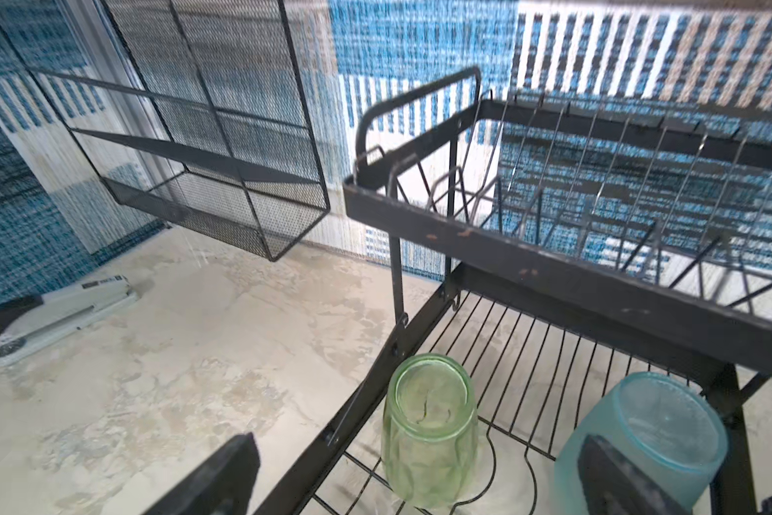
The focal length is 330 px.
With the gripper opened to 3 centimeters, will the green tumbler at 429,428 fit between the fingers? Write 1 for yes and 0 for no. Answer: 0
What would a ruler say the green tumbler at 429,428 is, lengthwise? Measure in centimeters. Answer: 11.7 centimeters
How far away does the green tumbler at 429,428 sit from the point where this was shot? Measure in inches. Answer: 8.9 inches
